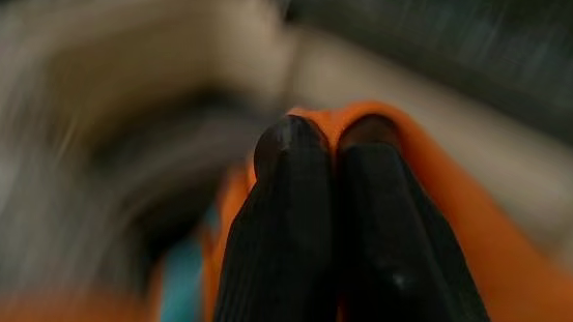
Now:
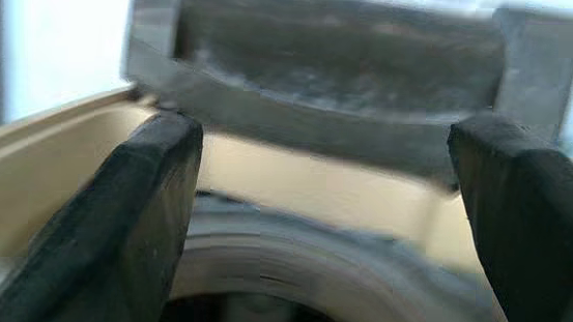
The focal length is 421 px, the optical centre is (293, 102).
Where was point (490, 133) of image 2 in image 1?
on the gripper
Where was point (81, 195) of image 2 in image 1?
on the gripper
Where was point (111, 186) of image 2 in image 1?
on the gripper
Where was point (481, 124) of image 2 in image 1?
on the gripper
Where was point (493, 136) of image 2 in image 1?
on the gripper
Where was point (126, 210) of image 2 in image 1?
on the gripper
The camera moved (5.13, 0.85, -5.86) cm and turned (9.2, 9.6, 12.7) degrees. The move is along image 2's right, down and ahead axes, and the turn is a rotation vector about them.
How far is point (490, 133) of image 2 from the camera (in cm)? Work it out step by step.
In image 1: it moves with the camera, so can't triangulate
Depth ~ 8.4 cm
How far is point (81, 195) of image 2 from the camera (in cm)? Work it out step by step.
In image 1: it moves with the camera, so can't triangulate
Depth ~ 6.4 cm
